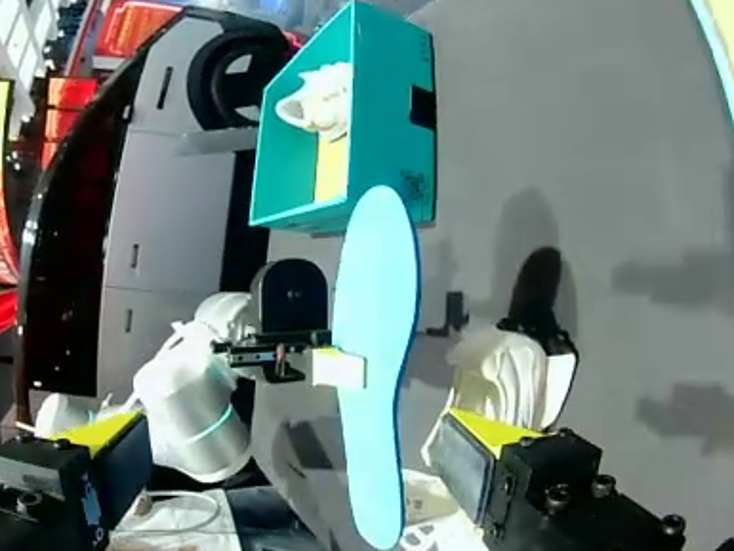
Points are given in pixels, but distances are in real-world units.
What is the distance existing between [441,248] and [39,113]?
275.76 inches

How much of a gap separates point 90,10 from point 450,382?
26.547 feet

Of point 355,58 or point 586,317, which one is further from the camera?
point 355,58

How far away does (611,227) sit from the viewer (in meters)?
0.326

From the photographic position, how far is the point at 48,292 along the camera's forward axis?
2.028m

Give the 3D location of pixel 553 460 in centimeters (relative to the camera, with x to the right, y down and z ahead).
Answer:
(4.0, 3.7, 7.1)

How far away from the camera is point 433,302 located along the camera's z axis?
52.6cm

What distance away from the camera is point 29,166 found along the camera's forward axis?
4.425 m

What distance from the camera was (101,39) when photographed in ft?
15.738

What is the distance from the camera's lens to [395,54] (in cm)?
49.8

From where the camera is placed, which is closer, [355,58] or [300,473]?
[355,58]

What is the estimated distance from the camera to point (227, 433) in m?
0.461

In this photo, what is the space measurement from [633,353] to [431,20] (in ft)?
1.750

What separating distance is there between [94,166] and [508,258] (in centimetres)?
264.9

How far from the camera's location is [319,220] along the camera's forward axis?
0.625 metres

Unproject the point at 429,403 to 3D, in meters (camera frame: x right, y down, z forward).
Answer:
(0.087, 0.166, 0.512)

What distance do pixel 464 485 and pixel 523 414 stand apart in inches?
9.97

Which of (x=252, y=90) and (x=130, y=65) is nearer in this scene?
(x=130, y=65)

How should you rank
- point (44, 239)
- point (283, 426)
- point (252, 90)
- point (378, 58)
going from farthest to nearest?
point (252, 90) → point (44, 239) → point (283, 426) → point (378, 58)

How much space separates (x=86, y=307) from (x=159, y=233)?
0.715 m

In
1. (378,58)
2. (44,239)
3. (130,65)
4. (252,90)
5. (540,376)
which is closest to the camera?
(540,376)

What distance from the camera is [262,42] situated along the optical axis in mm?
2677

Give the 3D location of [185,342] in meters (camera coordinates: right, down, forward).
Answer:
(-0.234, 0.089, 0.486)
